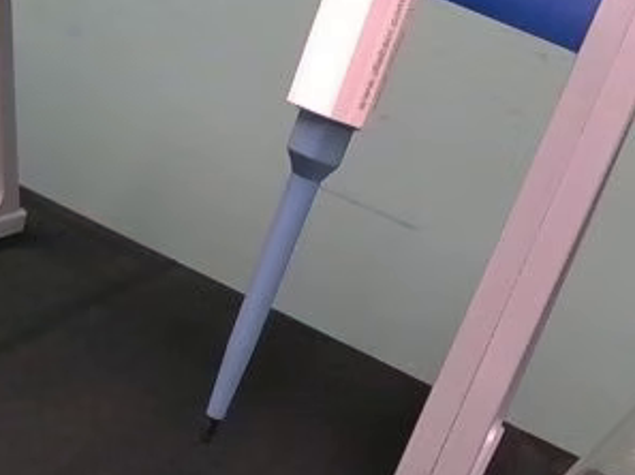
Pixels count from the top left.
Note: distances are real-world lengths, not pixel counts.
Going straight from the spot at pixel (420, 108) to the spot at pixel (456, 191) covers 7 centimeters.
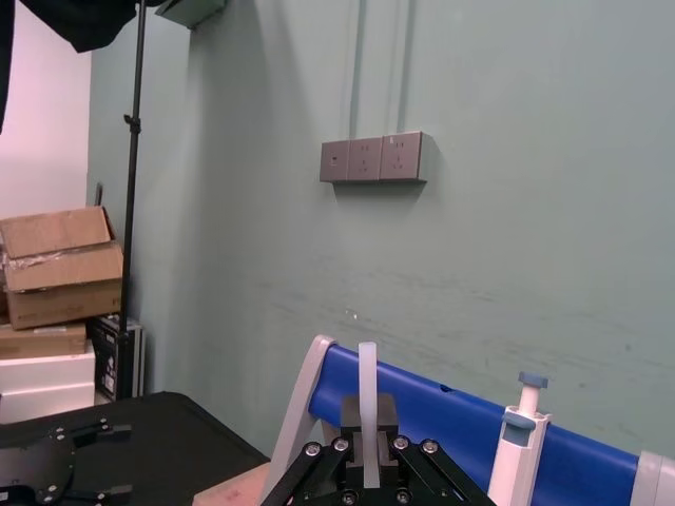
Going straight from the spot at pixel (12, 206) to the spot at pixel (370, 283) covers 215 centimeters.
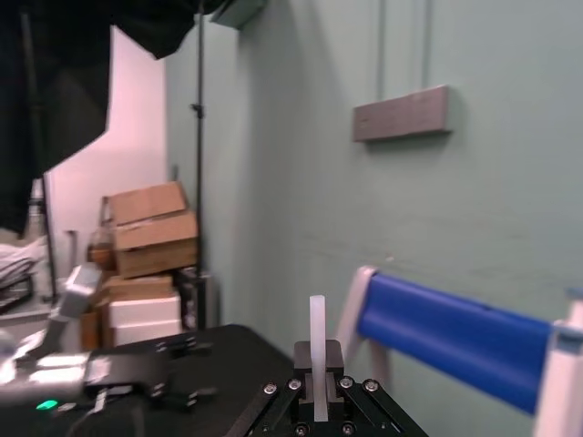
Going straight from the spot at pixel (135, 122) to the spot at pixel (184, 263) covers 113 centimeters.
